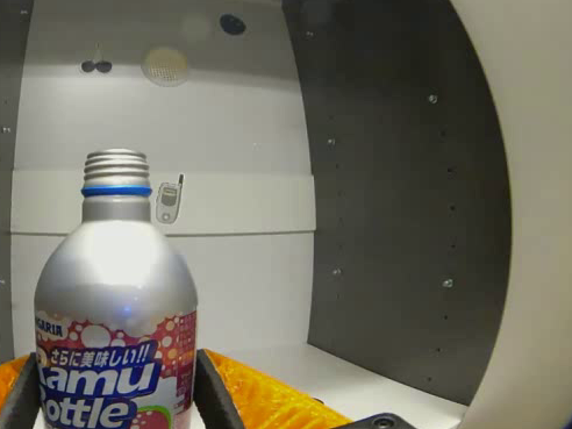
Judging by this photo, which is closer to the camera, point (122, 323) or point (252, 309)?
point (122, 323)

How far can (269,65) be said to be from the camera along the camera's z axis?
0.420 m

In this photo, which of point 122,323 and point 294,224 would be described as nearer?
point 122,323

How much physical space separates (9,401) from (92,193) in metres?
0.087

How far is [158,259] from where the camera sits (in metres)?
0.113

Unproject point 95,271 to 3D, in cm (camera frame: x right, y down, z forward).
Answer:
(-5.5, 2.0, 9.8)

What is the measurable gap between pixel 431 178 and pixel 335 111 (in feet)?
0.496

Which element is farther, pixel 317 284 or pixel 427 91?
pixel 317 284

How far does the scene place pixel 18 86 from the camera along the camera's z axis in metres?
0.272

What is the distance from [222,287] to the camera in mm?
367

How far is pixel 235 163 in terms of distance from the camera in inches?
14.95

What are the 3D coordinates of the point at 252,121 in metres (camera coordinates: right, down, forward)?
(-0.032, -0.114, 0.397)

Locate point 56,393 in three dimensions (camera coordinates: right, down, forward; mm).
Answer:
(-66, 69, 91)

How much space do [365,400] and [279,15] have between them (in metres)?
0.499

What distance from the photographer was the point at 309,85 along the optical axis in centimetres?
41.7

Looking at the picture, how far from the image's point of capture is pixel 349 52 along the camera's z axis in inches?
13.58

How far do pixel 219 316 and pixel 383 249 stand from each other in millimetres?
178

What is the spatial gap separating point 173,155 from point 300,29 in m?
0.246

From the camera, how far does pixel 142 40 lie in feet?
1.146

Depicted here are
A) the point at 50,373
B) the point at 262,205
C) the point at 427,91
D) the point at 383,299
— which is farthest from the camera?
the point at 262,205

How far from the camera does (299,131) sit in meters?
0.424

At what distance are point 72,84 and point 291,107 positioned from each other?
0.812 feet

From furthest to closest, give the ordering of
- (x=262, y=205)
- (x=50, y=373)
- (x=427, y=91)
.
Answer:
(x=262, y=205) → (x=427, y=91) → (x=50, y=373)
